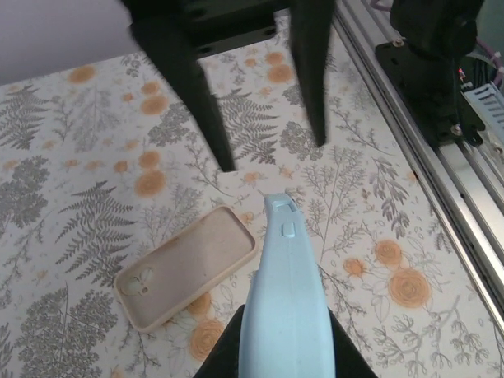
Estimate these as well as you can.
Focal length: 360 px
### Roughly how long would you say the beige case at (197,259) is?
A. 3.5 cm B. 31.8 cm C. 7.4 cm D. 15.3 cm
D

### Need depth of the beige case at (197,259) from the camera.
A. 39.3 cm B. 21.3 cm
A

